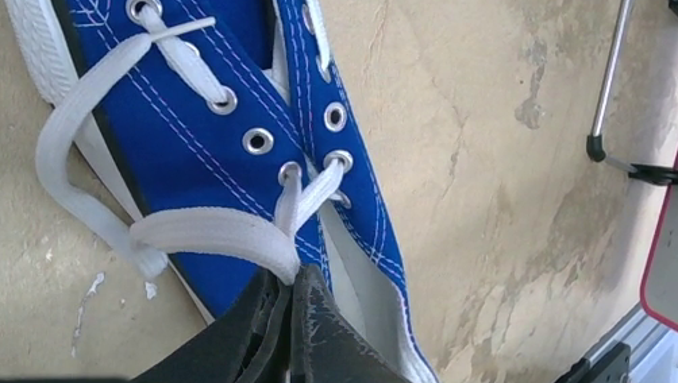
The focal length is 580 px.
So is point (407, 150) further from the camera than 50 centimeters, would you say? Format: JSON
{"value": false}
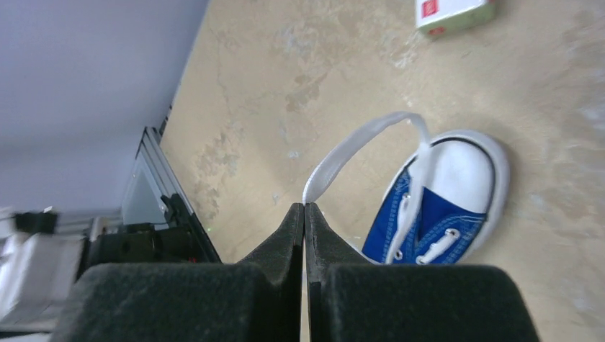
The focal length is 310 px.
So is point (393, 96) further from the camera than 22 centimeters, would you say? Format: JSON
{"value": true}
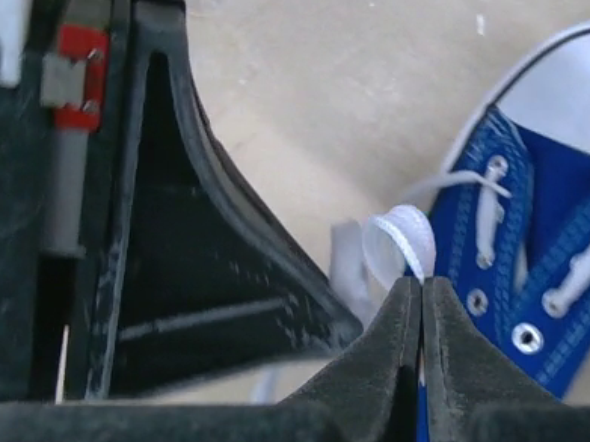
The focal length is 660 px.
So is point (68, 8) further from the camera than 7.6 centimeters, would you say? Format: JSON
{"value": true}
